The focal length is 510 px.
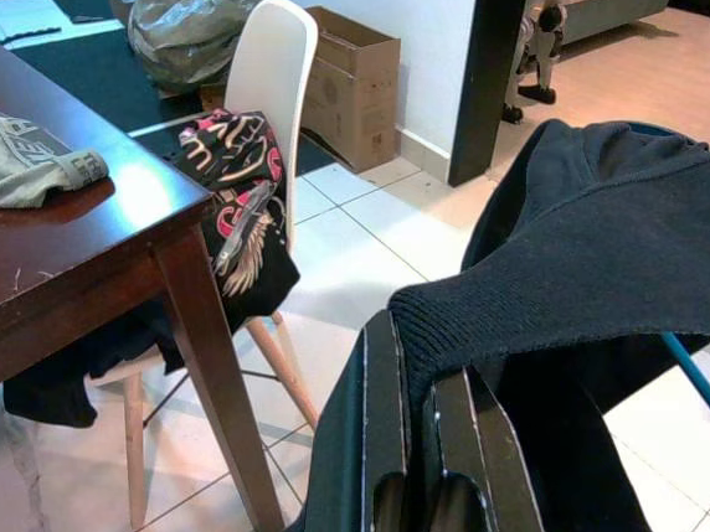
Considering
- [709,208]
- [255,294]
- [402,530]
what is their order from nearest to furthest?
1. [402,530]
2. [709,208]
3. [255,294]

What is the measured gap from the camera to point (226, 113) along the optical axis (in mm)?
713

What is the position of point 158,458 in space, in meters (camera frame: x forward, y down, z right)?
(0.946, 0.361, -0.369)

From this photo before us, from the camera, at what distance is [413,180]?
1.53 m

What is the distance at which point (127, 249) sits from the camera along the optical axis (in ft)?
1.22

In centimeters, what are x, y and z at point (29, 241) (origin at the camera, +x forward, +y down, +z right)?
(36.2, -1.8, -23.5)

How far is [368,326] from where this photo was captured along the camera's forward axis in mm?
86

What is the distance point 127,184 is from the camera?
0.42m

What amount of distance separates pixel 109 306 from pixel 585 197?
0.36m

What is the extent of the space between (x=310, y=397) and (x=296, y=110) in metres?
0.62

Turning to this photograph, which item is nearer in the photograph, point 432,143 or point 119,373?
point 119,373

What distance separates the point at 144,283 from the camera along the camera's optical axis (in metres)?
0.41

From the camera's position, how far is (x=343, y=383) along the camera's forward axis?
0.08m

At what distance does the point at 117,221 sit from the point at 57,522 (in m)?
0.76

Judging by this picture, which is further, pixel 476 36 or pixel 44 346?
pixel 476 36

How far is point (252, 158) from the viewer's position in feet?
2.24

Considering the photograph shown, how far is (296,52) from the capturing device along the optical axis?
2.087 ft

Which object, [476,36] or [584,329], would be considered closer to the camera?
[584,329]

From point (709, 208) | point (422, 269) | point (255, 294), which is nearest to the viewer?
point (709, 208)

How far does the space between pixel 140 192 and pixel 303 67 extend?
0.30 m

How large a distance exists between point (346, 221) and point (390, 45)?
19.56 inches

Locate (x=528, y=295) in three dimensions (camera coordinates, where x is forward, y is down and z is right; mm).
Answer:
(94, 6, 32)

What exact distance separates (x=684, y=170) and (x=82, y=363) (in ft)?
2.09
